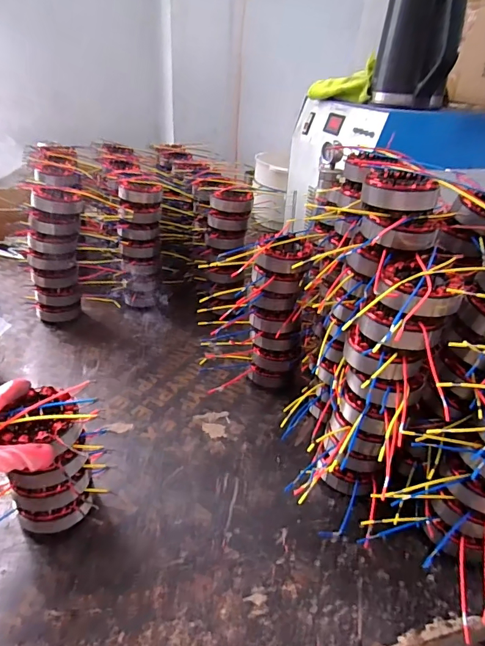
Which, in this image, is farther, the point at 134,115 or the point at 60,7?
the point at 134,115

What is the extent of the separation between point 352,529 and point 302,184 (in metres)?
0.847

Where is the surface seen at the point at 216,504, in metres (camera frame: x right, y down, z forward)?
(-0.033, 0.232, 0.545)

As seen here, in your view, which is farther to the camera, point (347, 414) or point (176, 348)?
point (176, 348)

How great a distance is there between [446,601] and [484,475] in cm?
14.1

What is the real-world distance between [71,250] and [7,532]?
1.683ft

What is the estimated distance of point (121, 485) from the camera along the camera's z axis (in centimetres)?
55.8

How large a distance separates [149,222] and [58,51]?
140.8cm

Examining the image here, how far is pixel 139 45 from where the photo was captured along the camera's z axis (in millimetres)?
1878

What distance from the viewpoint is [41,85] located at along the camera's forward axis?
1806mm

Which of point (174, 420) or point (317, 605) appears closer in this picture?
point (317, 605)

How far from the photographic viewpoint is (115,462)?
587 mm

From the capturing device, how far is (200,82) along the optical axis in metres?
1.467

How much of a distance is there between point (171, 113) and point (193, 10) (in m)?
0.312

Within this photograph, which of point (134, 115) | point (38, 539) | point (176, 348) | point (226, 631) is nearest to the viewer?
point (226, 631)

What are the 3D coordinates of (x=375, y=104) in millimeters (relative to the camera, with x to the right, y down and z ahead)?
(273, -450, 876)

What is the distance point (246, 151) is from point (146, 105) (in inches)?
29.62

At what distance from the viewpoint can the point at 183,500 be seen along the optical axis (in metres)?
0.544

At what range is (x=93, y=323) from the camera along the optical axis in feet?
2.920

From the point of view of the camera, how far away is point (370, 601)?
0.454m

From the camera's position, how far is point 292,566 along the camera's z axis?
481 millimetres

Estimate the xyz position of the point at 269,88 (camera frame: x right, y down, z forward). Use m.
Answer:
(0.094, -0.812, 1.476)

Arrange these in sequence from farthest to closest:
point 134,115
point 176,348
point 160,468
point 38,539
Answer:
point 134,115 > point 176,348 > point 160,468 > point 38,539
